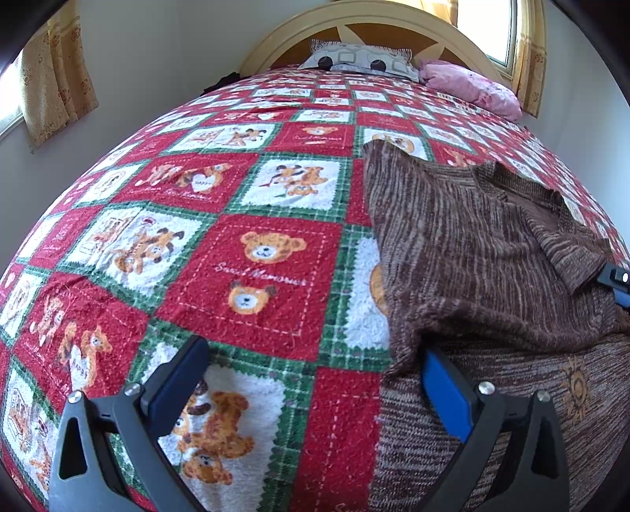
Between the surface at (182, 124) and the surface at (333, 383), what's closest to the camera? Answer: the surface at (333, 383)
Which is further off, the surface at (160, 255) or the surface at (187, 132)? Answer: the surface at (187, 132)
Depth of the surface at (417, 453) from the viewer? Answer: ~67mm
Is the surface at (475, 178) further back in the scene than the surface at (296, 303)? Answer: yep
